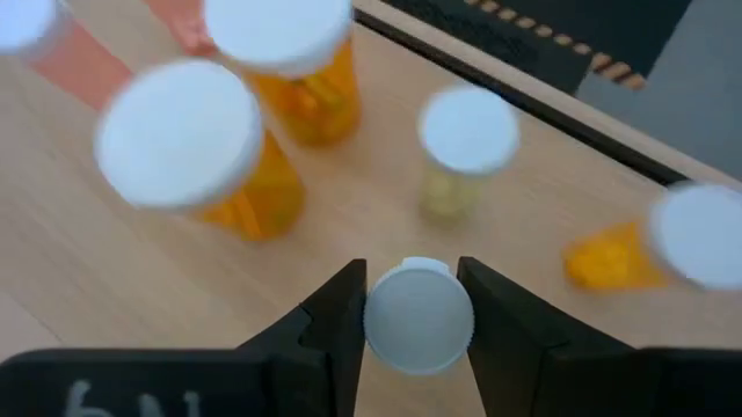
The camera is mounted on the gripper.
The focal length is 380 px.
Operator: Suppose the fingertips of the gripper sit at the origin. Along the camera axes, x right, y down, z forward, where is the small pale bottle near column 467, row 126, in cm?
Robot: (1.5, -4.1, -0.6)
